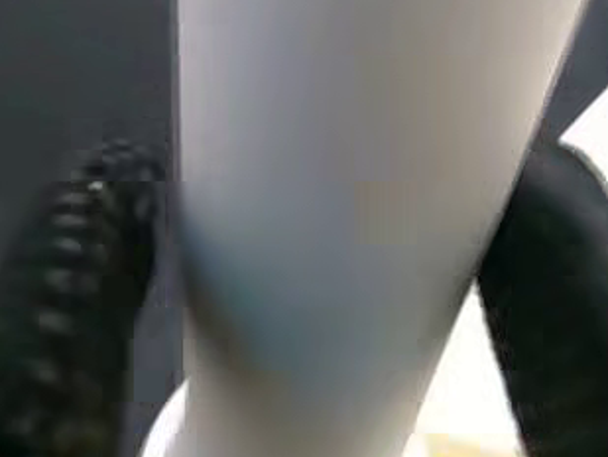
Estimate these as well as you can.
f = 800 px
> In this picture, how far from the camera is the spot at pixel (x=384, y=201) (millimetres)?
I'd say 70 mm.
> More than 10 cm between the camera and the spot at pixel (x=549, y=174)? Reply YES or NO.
NO
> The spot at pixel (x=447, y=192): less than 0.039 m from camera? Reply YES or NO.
NO
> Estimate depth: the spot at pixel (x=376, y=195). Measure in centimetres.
Roughly 6.9 cm.
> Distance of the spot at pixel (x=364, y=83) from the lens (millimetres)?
62 mm from the camera.
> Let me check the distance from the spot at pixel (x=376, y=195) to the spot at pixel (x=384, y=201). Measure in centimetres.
0.1 cm or so.
